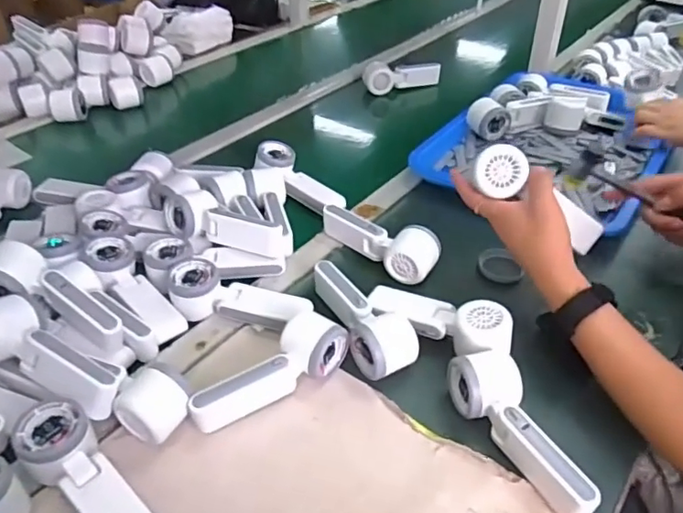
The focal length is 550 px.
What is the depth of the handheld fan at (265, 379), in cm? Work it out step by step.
Endpoints: (201, 431), (339, 325)
Real size ≈ 17.4 cm
Size in pixels = sqrt((339 - 201)^2 + (431 - 325)^2) = 174 px
Depth = focal length * real size / size in pixels = 550 * 17.4 / 174 = 55.0 cm
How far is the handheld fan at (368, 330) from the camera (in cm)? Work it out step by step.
Endpoints: (326, 260), (390, 374)
Real size ≈ 14.7 cm
Size in pixels = sqrt((390 - 326)^2 + (374 - 260)^2) = 131 px
Depth = focal length * real size / size in pixels = 550 * 14.7 / 131 = 61.7 cm
